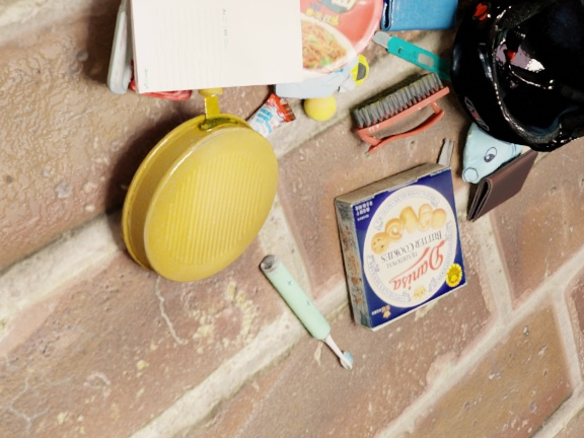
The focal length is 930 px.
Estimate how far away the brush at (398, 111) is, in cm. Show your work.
Edge pixels: (355, 134), (448, 87)
Physical size across the view ≈ 14.0 cm
Apparent size = √((448 − 355)² + (134 − 87)²) = 104 px
Depth = focal length × physical size ÷ apparent size = 930 × 14.0 ÷ 104 = 125.2 cm
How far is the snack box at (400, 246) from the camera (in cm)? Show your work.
Edge pixels: (391, 175), (413, 311)
Physical size across the view ≈ 18.8 cm
Apparent size = √((413 − 391)² + (311 − 175)²) = 138 px
Depth = focal length × physical size ÷ apparent size = 930 × 18.8 ÷ 138 = 126.7 cm
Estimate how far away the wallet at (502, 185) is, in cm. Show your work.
Edge pixels: (467, 206), (536, 160)
Physical size across the view ≈ 12.5 cm
Apparent size = √((536 − 467)² + (206 − 160)²) = 83 px
Depth = focal length × physical size ÷ apparent size = 930 × 12.5 ÷ 83 = 140.1 cm
